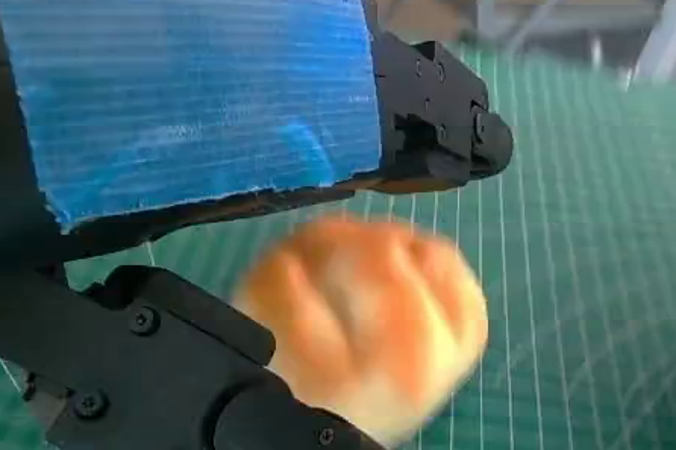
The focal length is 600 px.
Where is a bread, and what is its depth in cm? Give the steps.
Pixel: (373, 305)
Edge pixels: (290, 235), (450, 395)
Span in the image = sqrt((450 - 290)^2 + (395 - 235)^2) = 226 px
Physical span: about 6.6 cm
Distance from the camera = focal length * physical span / span in the image = 600 * 6.6 / 226 = 17.5 cm
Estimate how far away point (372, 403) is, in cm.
15.6
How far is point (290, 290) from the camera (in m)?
0.16
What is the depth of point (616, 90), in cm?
35.0
